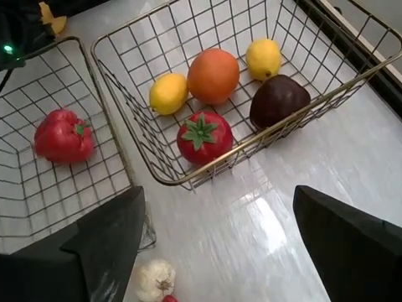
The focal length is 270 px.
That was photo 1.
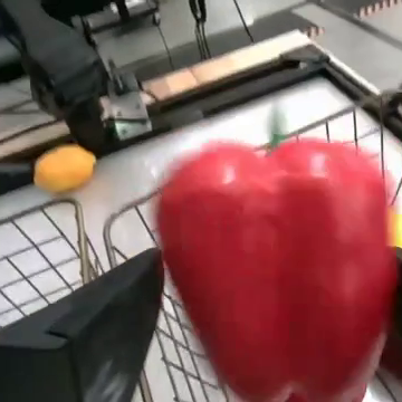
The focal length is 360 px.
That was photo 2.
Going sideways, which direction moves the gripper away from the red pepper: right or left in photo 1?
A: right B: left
A
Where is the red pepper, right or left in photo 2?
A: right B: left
A
